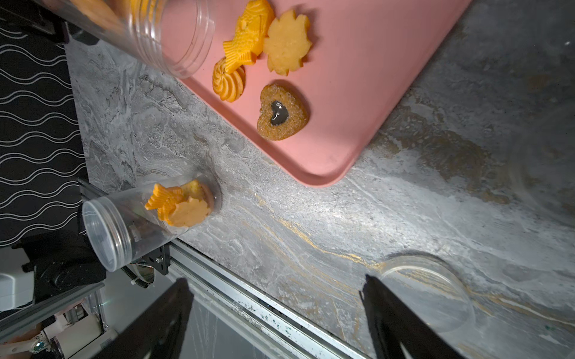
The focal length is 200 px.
Left/right direction to push the jar @ (134, 220) to the pink tray @ (376, 40): right.
For the jar @ (134, 220) versus the pink tray @ (376, 40) in the camera frame, the vertical direction is down.
